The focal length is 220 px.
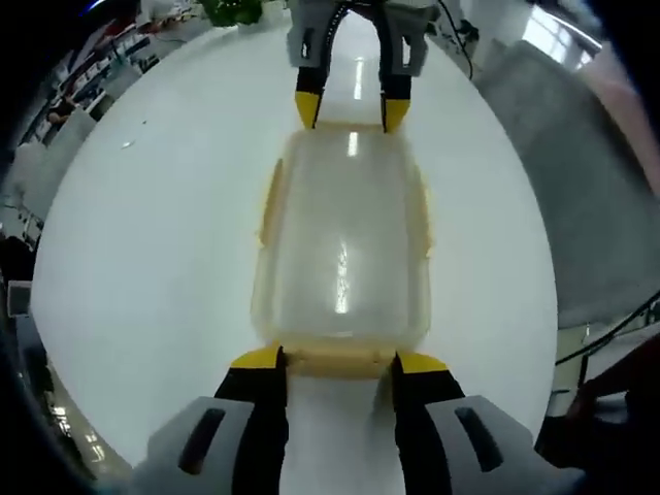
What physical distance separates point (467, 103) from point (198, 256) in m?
0.380

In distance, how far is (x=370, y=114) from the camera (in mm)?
196

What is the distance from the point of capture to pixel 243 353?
118mm

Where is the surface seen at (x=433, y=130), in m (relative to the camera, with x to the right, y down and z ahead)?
(0.103, -0.125, 0.193)

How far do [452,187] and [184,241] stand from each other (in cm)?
22.7

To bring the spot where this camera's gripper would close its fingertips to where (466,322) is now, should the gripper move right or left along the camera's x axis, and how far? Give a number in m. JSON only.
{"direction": "right", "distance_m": 0.092}

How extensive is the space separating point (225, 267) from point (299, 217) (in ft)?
0.208

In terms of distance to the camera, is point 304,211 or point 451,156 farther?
point 451,156

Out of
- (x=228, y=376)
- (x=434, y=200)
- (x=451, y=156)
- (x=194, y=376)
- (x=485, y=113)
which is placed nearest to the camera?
(x=228, y=376)

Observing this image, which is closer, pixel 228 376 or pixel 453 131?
pixel 228 376

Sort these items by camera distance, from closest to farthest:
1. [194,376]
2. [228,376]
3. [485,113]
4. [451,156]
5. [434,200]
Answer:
[228,376] → [194,376] → [434,200] → [451,156] → [485,113]

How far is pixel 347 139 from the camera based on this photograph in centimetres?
17.7

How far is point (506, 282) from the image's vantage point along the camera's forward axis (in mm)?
136

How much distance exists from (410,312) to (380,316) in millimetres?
22

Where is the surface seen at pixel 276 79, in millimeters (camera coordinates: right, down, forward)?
(-83, -234, 231)

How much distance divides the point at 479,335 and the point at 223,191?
0.742ft

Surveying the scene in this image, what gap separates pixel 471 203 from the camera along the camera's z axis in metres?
0.160

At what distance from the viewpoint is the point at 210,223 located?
5.89 inches

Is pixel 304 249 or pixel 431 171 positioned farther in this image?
pixel 431 171

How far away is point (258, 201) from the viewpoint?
0.511 ft

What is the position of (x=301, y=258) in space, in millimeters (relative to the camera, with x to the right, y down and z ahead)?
(-22, 7, 139)

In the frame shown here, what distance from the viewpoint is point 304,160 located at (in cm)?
16.8

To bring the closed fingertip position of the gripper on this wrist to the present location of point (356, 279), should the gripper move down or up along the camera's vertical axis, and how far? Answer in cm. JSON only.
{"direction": "up", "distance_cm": 3.1}

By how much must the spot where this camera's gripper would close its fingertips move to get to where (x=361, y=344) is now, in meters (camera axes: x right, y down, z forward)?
(0.017, 0.004, -0.010)

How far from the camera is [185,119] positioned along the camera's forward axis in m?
0.208

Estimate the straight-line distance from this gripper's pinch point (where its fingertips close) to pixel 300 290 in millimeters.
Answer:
32

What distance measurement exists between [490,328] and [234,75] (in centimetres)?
46.3
